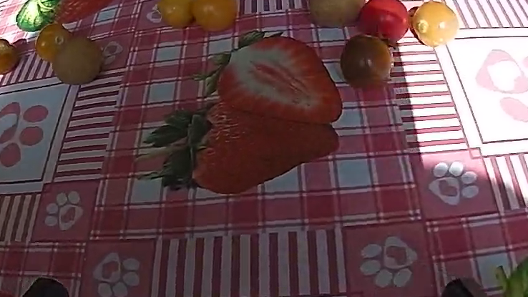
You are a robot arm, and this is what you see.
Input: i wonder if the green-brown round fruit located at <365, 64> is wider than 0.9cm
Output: yes
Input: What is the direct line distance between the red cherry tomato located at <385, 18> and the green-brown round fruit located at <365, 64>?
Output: 3cm
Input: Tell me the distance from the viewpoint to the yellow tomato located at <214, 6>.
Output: 20cm
